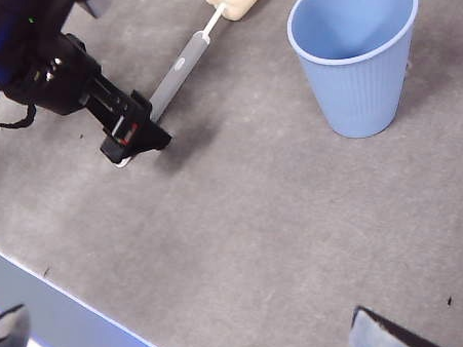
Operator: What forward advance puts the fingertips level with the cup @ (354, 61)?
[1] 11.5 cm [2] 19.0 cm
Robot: 2
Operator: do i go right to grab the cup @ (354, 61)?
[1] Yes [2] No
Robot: 1
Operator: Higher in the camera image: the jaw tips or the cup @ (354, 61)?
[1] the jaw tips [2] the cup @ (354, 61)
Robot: 2
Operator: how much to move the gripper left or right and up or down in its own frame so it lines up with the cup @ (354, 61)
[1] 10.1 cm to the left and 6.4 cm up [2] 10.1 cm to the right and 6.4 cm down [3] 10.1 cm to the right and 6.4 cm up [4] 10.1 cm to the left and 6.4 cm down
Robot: 3
